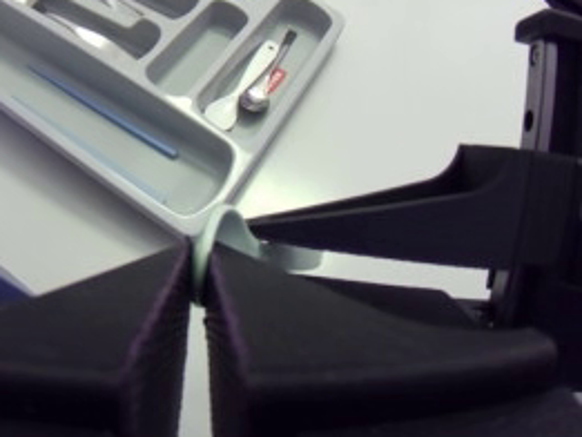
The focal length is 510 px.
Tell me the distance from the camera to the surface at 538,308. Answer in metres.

0.129 m.

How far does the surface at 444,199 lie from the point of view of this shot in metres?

0.124 m.

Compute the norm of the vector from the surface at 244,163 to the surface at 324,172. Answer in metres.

0.084 m.

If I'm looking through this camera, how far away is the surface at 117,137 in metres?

0.408 m.

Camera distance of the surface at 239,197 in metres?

0.409 m.

